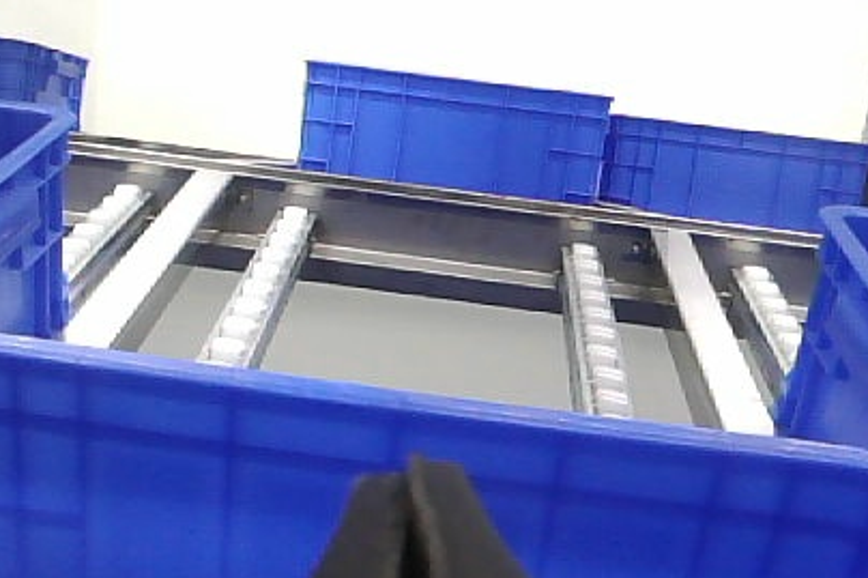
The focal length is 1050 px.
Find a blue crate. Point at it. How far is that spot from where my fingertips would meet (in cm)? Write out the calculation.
Where the fingertips would meet: pixel (410, 549), depth ≈ 11.7 cm
Blue crate: pixel (512, 140), depth ≈ 128.5 cm
Forward = object depth − fingertip depth = 128.5 − 11.7 = 116.8 cm
Right of the fingertips ≈ 13.1 cm
Down from the fingertips ≈ -18.1 cm
Total distance = √(forward² + right² + down²) = √(116.8² + 13.1² + (-18.1)²) = 118.9 cm
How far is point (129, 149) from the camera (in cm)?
105.7
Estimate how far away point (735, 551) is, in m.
0.430
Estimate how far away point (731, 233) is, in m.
1.008
